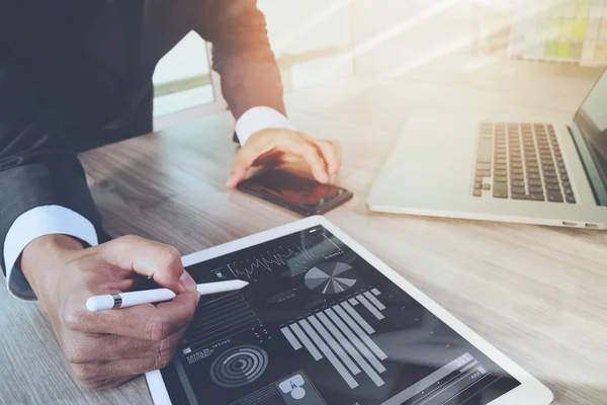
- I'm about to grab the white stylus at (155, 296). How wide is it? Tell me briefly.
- Just about 11 millimetres.
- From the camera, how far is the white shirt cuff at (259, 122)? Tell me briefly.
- 1045 millimetres.
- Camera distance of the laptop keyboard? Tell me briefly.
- Depth: 843 millimetres.
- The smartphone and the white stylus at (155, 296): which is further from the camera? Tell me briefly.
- The smartphone.
